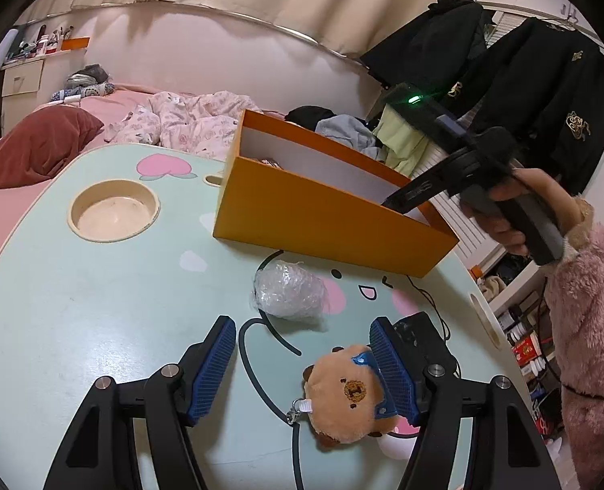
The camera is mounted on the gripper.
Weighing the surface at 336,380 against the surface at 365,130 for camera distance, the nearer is the surface at 336,380.
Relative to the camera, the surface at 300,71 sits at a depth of 117.0cm.
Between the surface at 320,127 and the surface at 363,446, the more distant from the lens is the surface at 320,127.
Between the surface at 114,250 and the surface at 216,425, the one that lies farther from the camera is the surface at 114,250.
